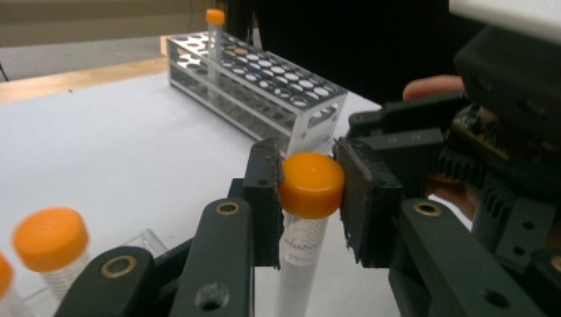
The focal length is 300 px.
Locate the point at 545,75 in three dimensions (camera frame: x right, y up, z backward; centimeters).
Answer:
(7.1, 2.2, -8.0)

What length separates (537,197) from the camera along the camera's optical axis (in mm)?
101

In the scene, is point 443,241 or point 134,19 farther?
point 134,19

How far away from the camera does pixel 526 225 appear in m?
0.094

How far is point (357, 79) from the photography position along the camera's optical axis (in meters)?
1.208

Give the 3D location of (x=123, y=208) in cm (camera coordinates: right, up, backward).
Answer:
(-14.1, -4.5, -26.2)

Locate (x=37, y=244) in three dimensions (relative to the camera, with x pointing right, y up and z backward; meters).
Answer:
(-0.083, -0.029, -0.099)

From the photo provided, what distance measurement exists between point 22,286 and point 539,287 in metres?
0.272

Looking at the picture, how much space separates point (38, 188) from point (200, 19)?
168.1 centimetres

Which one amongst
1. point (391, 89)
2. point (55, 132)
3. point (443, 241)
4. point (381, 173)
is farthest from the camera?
point (391, 89)

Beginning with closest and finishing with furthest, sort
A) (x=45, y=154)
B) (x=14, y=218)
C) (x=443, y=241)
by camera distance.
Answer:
(x=443, y=241), (x=14, y=218), (x=45, y=154)

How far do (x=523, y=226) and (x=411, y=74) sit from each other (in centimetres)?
107.3

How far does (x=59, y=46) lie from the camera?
2047mm

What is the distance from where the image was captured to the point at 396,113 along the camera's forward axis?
152 millimetres

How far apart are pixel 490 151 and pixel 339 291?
0.555 ft

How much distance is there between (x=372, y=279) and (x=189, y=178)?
198 millimetres

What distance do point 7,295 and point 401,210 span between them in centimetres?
12.5

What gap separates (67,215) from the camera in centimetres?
10.8

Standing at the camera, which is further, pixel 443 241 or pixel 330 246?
pixel 330 246

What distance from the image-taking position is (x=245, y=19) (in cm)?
151.7

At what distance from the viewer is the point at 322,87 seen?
365 mm

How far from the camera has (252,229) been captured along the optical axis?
0.067m

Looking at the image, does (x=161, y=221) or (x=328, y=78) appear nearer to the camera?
(x=161, y=221)
